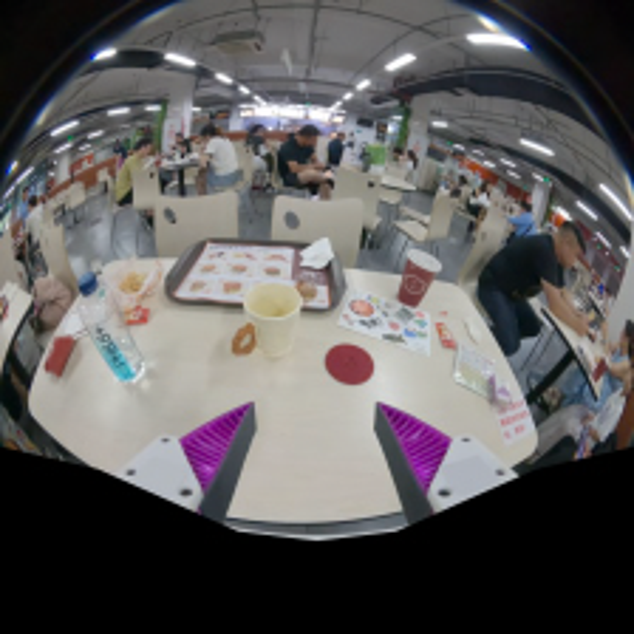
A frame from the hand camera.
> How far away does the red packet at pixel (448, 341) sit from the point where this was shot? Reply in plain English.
From the lens, the red packet at pixel (448, 341) is about 52 centimetres away.
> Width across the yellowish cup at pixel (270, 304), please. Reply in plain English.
The estimated width of the yellowish cup at pixel (270, 304) is 7 centimetres.
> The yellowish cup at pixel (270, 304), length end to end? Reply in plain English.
The maximum extent of the yellowish cup at pixel (270, 304) is roughly 12 centimetres.
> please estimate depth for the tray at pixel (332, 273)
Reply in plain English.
Seen from the camera, the tray at pixel (332, 273) lies at a depth of 60 centimetres.
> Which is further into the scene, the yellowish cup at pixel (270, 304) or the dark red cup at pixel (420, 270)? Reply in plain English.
Depth comparison of the yellowish cup at pixel (270, 304) and the dark red cup at pixel (420, 270): the farther is the dark red cup.
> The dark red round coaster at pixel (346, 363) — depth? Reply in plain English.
From where the picture was taken, the dark red round coaster at pixel (346, 363) is about 44 centimetres away.
